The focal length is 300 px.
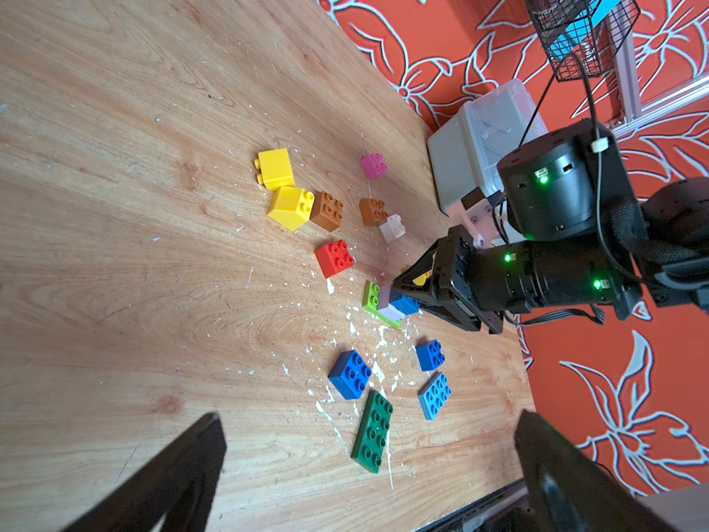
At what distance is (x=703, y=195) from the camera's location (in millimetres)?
192

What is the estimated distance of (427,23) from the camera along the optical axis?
55.3cm

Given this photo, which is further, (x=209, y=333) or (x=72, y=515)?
(x=209, y=333)

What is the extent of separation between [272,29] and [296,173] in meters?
0.20

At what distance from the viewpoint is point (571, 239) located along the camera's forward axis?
0.23 m

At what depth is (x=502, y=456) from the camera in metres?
0.50

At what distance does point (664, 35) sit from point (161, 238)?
0.94 metres

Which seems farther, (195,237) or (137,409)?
(195,237)

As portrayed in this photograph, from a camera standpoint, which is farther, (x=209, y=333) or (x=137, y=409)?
(x=209, y=333)

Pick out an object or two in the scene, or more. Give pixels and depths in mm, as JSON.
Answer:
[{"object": "white brick", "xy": [393, 227], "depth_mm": 434}, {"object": "pink brick", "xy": [375, 166], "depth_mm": 449}]

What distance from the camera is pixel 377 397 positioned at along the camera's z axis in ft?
1.06

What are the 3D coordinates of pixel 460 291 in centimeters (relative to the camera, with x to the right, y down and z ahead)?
(9.8, 2.1, 27.0)

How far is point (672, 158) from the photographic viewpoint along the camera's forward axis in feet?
2.16

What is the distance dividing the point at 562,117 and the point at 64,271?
3.165 ft

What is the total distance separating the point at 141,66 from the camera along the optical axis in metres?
0.26

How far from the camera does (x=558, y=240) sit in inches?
9.41

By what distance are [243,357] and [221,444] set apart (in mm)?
153

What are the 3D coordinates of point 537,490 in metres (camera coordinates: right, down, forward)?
(0.051, 0.058, 0.082)
